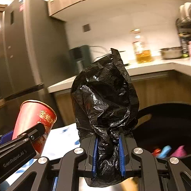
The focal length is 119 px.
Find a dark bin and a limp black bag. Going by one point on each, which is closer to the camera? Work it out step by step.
Dark bin: pixel (183, 131), depth ≈ 31.2 cm
Limp black bag: pixel (105, 100), depth ≈ 11.0 cm
Comparison: 11.0 < 31.2
Answer: limp black bag
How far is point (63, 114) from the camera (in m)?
1.00
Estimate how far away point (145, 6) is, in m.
0.98
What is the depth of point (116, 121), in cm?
10.8
